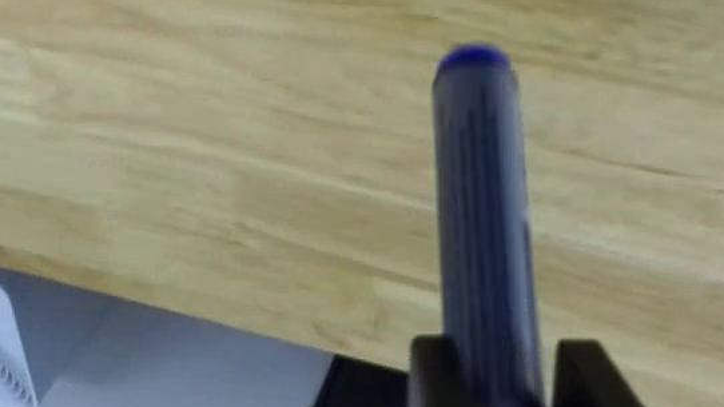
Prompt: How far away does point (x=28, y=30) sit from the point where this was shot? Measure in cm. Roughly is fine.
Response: 48 centimetres

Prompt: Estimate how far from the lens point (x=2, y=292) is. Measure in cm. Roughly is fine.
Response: 97 centimetres

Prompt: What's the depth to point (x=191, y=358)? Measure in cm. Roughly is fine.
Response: 123 centimetres

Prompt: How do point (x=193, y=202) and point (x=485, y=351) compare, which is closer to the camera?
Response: point (x=485, y=351)

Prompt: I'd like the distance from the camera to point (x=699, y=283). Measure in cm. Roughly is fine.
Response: 46 centimetres

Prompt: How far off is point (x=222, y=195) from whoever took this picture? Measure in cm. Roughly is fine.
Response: 51 centimetres

